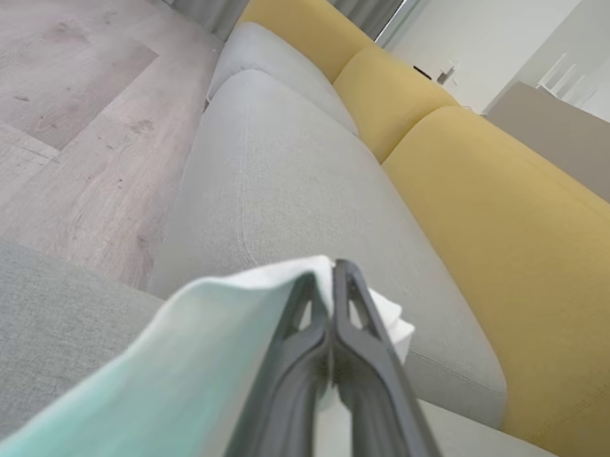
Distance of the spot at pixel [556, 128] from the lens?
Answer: 1.396 meters
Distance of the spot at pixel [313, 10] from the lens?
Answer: 2.455 meters
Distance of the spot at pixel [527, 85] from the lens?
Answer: 1.635 meters
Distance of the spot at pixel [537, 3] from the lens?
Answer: 1.791 meters
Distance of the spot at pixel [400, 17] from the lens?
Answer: 3.176 meters
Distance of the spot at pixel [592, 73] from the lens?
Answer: 1.694 meters
